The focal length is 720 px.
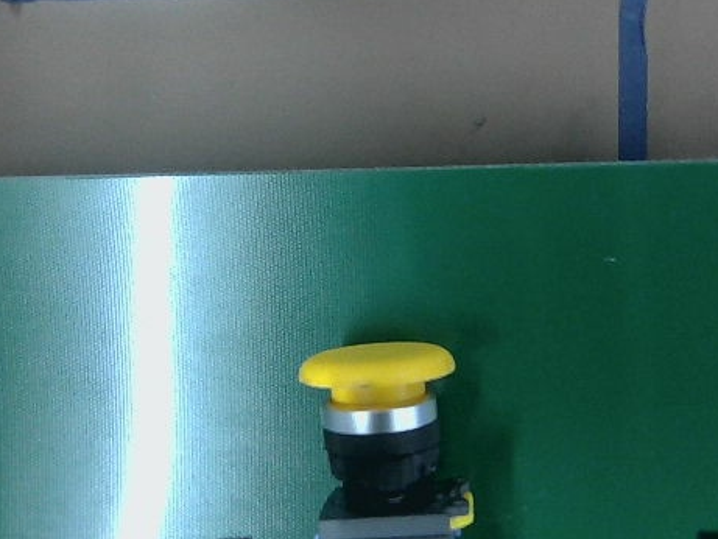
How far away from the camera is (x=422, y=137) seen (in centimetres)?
27.1

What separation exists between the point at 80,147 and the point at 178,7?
0.066 metres

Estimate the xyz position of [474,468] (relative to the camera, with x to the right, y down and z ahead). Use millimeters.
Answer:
(32, 55, 197)

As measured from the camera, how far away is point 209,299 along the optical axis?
0.210 metres

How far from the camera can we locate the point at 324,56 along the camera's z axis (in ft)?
0.910

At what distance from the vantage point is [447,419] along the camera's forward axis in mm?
199

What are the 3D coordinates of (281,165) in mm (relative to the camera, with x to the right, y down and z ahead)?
(-29, -39, 280)

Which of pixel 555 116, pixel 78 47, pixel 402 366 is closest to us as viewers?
pixel 402 366

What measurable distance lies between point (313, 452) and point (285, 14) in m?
0.167

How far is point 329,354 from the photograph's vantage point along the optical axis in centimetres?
19.8

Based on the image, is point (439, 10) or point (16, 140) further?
point (16, 140)

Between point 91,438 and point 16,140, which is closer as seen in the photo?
point 91,438

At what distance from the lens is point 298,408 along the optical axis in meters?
0.205

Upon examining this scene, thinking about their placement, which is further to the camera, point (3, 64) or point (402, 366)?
point (3, 64)

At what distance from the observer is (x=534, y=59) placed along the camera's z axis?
26.5 centimetres

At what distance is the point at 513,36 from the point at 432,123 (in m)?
0.043

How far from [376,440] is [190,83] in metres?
0.169

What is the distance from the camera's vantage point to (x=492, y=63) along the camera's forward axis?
0.267m

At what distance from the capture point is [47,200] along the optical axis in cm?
21.7

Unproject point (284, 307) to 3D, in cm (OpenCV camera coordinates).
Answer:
(-2.1, 1.1, 20.6)

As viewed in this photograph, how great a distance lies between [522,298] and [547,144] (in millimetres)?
90

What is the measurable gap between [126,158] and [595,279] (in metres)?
0.187

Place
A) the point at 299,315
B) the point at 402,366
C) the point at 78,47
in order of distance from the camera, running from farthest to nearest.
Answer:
the point at 78,47 → the point at 299,315 → the point at 402,366
